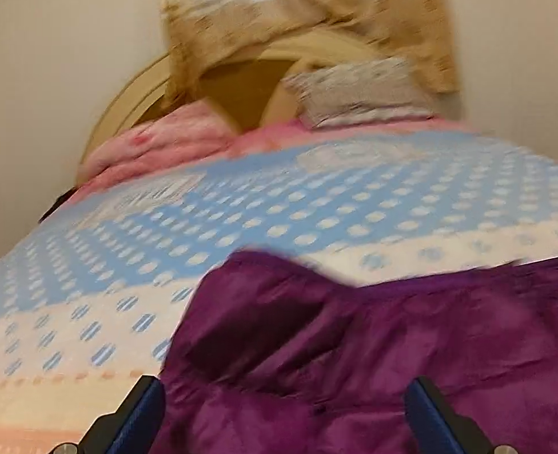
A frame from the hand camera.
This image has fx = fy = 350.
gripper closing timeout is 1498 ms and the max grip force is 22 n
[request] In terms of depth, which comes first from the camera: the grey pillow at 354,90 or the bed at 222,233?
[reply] bed
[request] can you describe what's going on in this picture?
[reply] it's a bedroom with a bed covered in a blue and cream patterned spread, with pink bedding and a cushion up by a curved headboard. a shiny purple padded item is lying in front, between the two gripper fingers. some yellowish patterned fabric hangs over the headboard.
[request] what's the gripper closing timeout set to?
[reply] 1498 ms
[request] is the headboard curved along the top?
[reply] yes, it's curved
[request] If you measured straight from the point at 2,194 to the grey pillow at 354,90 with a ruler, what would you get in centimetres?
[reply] 197
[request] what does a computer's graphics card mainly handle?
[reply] rendering images for the display
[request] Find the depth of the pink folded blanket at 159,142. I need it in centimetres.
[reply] 122
